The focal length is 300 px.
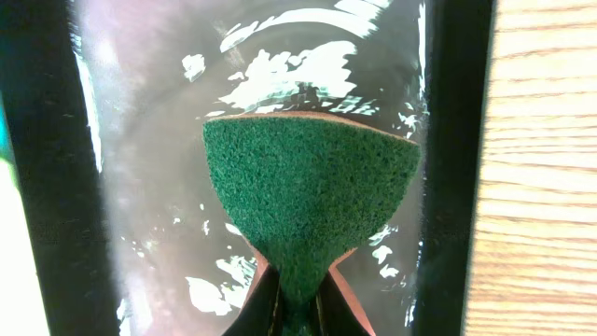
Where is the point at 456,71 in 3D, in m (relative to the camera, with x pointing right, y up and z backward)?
(0.065, 0.039, -0.122)

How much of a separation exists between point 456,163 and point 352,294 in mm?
91

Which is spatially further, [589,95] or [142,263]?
[142,263]

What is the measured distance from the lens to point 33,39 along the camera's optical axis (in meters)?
0.129

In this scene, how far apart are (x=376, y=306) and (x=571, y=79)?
0.479 feet

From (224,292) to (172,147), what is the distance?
0.286 feet

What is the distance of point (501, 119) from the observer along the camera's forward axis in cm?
14.4

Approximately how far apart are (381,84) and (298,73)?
0.040m

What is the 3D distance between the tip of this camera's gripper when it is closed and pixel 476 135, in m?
0.082

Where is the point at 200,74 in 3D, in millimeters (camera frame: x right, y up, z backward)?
(-47, 45, -148)

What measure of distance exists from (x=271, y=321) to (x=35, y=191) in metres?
0.131

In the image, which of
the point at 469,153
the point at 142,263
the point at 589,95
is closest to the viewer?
the point at 469,153

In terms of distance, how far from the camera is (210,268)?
0.560 ft

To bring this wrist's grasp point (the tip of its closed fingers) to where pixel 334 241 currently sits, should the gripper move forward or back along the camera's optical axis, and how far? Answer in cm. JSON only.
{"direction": "back", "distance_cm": 1.8}

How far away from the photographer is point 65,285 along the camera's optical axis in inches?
5.83

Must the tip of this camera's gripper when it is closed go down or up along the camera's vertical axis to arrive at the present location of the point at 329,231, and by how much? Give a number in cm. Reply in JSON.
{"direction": "up", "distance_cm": 1.8}

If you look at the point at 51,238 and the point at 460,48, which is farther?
the point at 51,238

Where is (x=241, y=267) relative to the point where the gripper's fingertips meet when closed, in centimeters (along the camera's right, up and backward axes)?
(-3.0, -2.1, -7.4)

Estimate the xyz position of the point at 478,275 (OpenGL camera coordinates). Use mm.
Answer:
(98, -58, -161)

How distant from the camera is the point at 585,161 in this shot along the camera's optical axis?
144mm

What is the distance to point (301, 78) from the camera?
0.145 m

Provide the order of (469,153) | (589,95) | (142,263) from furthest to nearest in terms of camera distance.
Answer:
1. (142,263)
2. (589,95)
3. (469,153)

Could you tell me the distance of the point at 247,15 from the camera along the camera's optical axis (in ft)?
0.461

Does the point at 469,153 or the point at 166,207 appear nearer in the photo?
the point at 469,153

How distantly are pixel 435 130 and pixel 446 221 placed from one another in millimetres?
42

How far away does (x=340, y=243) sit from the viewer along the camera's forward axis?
3.04 inches

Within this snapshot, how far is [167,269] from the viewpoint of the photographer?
17.3 centimetres
